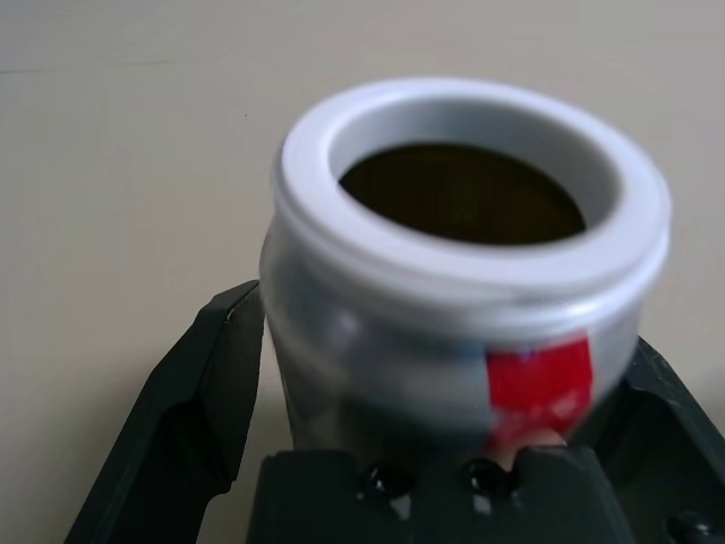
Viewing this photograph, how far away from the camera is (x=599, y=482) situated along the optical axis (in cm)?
5.9

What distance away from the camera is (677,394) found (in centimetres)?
7.4

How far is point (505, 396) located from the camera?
6.7 centimetres

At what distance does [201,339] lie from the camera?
89 millimetres

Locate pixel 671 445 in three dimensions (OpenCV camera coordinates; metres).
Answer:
(0.049, 0.028, 0.071)

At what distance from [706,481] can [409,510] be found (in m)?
0.045

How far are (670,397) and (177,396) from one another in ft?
0.270

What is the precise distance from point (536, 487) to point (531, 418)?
0.011m

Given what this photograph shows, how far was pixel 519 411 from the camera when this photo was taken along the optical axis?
67 millimetres

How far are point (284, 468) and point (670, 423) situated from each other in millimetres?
61

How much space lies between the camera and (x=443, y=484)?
6.0 centimetres

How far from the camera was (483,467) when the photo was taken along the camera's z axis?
0.062 m

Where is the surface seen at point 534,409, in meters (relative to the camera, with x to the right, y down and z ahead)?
(0.026, 0.021, 0.068)

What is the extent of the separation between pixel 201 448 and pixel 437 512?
0.152 feet

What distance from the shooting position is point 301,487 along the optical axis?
2.40 inches

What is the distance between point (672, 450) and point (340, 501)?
5.4cm

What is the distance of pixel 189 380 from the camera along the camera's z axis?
0.080 metres

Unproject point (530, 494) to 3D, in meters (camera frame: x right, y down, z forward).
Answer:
(0.022, 0.029, 0.058)
